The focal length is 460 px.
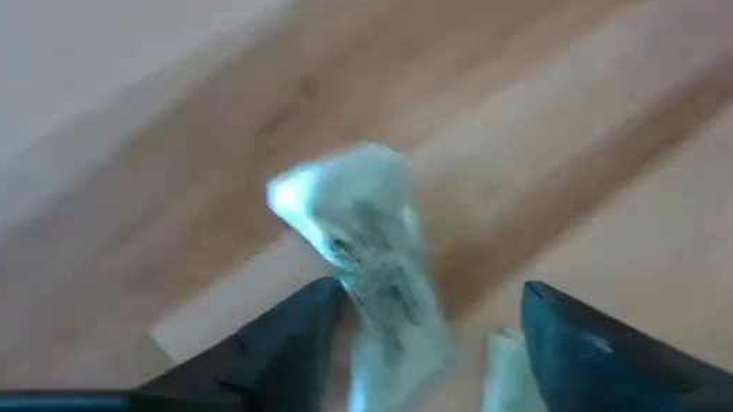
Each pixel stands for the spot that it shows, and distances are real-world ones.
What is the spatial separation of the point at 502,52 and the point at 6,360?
0.427 ft

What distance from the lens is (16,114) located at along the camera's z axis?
93 millimetres

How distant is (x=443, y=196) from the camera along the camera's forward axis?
4.48 inches

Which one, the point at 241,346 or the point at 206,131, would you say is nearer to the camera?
the point at 241,346

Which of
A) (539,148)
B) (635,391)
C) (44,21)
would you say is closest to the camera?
(635,391)

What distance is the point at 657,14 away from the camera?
0.408 ft

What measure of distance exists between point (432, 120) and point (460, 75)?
0.013 metres

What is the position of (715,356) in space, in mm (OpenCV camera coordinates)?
(115, 49, 140)

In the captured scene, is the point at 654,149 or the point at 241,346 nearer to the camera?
the point at 241,346

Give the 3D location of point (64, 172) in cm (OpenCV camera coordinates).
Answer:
(-6.1, -0.7, 9.5)

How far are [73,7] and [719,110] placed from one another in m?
0.169

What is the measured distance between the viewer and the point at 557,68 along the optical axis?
119mm

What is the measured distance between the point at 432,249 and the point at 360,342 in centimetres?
2.9

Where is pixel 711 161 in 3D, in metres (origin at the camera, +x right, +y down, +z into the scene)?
(0.106, -0.014, 0.133)

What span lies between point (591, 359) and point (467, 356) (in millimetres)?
48

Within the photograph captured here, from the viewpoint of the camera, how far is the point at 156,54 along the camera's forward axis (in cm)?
9.7

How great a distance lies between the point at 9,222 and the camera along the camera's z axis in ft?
0.307

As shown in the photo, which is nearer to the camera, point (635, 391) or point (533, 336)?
point (635, 391)

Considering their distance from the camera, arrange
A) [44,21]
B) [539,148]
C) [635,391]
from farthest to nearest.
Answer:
[539,148] > [44,21] > [635,391]

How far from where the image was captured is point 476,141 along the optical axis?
11.5 cm

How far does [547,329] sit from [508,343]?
33 millimetres

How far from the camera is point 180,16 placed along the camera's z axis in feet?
0.321

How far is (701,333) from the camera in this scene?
13.7 centimetres
